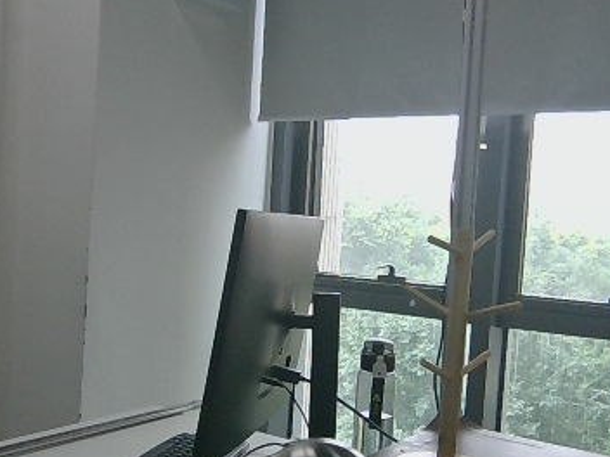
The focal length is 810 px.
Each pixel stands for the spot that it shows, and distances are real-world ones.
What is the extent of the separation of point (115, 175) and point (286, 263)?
150.7cm

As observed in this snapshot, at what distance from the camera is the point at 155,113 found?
2.722 meters

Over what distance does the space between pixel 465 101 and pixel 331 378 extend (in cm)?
54.3

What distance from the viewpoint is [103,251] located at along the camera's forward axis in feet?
8.278

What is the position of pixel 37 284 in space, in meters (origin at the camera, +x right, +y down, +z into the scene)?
(-0.864, 0.181, 2.561)

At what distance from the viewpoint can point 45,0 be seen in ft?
8.497

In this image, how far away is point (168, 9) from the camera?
9.103 ft

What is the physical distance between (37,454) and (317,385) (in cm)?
56.2

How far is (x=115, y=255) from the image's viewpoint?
8.424 ft

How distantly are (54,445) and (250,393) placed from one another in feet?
1.831

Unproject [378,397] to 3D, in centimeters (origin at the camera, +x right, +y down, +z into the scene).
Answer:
(12.9, 29.6, 140.6)

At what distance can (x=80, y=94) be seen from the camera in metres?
2.498

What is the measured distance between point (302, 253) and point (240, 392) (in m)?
0.292

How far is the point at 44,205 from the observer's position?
2561 millimetres

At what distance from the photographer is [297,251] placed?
4.080 feet

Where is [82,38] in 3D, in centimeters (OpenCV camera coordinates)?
(-69.2, -58.9, 250.7)

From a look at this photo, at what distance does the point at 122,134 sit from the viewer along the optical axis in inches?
101.87
